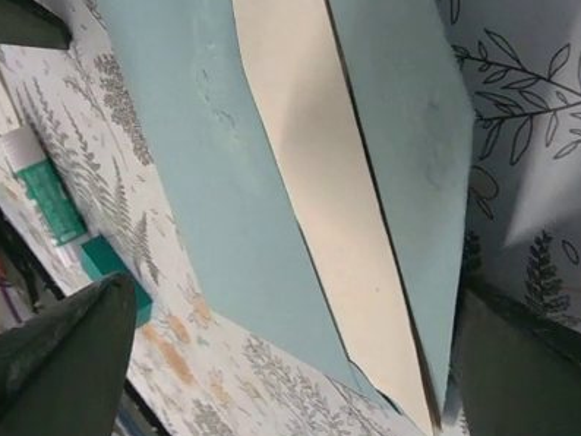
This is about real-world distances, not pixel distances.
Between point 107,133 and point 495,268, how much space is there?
189 mm

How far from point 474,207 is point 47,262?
420 millimetres

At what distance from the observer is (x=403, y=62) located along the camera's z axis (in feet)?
0.41

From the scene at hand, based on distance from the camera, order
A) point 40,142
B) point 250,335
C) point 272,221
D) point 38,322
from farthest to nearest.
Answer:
point 40,142 > point 250,335 > point 272,221 > point 38,322

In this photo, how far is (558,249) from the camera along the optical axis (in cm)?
12.5

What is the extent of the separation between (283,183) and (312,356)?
0.236 ft

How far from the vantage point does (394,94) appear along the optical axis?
13.0 centimetres

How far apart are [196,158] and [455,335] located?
11.3 centimetres

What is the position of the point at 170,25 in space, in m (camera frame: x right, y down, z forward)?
(-0.036, -0.058, 0.189)

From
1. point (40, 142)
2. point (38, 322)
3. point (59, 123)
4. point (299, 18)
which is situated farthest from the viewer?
point (40, 142)

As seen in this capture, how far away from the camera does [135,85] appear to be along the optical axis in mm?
224

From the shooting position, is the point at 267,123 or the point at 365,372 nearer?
the point at 267,123

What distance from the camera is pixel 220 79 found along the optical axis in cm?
18.1

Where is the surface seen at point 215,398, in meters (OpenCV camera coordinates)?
(-0.039, 0.094, 0.332)

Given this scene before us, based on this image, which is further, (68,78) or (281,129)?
(68,78)

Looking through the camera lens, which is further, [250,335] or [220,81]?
[250,335]

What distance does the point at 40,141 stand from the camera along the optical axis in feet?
1.17

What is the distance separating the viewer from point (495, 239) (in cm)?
13.6

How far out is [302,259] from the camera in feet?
0.64

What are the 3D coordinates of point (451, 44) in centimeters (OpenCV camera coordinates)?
(3.1, -3.3, 12.1)

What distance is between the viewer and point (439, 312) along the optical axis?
145 mm

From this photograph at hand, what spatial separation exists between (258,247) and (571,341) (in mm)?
129
